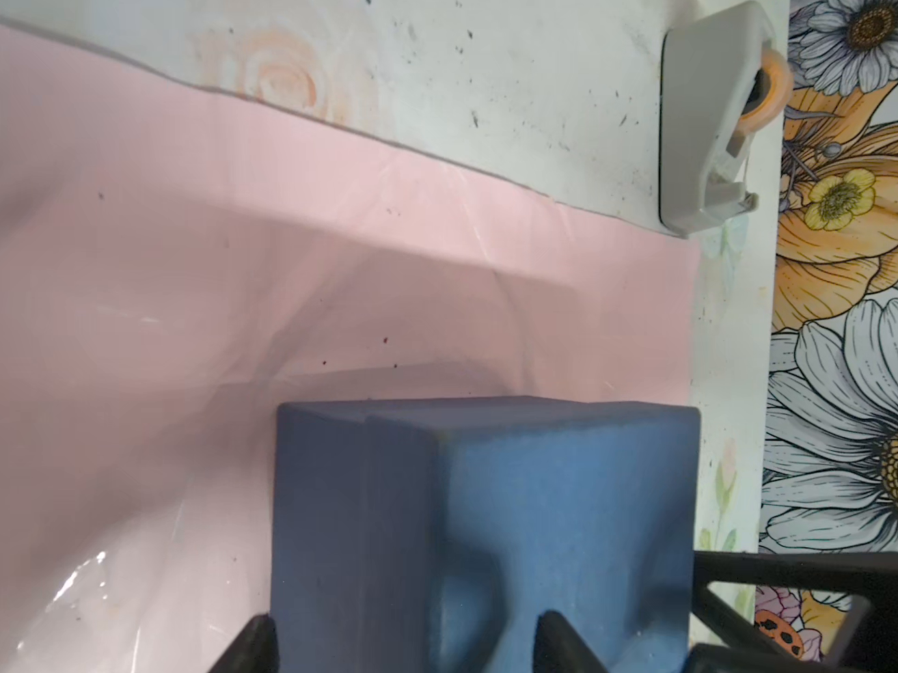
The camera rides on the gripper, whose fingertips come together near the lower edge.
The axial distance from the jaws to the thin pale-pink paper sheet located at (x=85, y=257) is five centimetres.
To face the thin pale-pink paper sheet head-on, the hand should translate eight centimetres left and six centimetres up.
